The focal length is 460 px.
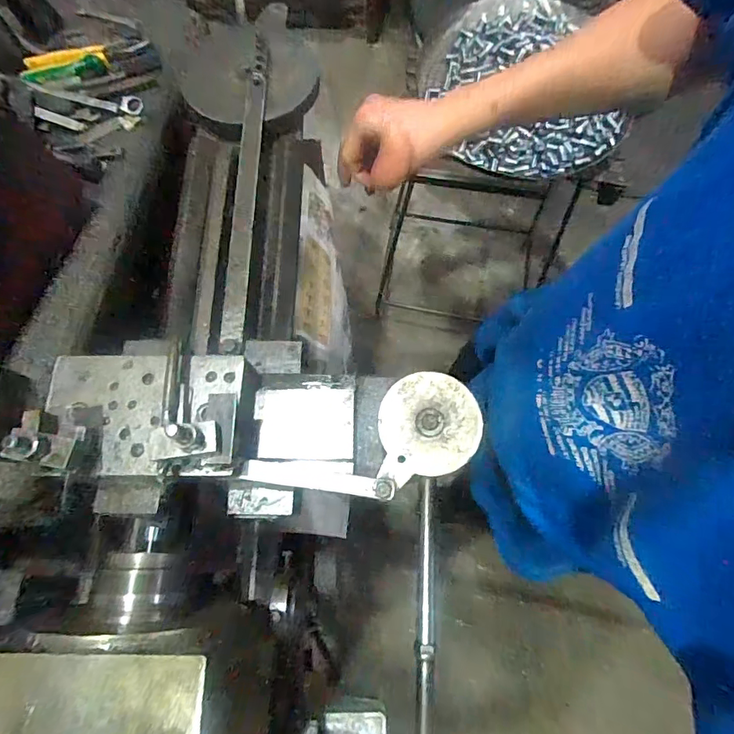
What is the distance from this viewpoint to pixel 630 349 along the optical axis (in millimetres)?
252

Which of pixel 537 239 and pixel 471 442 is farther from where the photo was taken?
pixel 537 239

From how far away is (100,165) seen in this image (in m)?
0.636

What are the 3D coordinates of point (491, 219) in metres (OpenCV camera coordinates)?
(0.407, -0.483, 1.510)

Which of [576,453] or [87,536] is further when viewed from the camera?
[87,536]

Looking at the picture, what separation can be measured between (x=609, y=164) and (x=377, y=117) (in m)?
0.580

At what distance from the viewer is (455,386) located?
18.19 inches

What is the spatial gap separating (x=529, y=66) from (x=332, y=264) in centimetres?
44.3

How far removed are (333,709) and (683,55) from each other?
0.758 meters

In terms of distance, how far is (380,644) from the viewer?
1203mm

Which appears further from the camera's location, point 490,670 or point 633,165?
point 490,670

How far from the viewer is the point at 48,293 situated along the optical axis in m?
0.590

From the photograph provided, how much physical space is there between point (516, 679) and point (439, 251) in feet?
4.151

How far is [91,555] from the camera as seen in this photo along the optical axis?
23.98 inches

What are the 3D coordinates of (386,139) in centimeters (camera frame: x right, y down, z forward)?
(1.8, -20.8, 42.2)

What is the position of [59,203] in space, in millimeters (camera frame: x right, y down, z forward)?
(-407, -217, 611)

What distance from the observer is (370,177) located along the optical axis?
0.461m

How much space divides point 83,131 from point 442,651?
1357mm

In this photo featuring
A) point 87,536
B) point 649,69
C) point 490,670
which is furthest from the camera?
point 490,670

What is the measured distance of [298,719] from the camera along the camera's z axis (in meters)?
0.557

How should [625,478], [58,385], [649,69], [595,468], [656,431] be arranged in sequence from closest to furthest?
[656,431] → [625,478] → [595,468] → [649,69] → [58,385]

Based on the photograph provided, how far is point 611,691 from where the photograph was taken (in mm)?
1194

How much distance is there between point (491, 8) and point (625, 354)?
0.965 meters
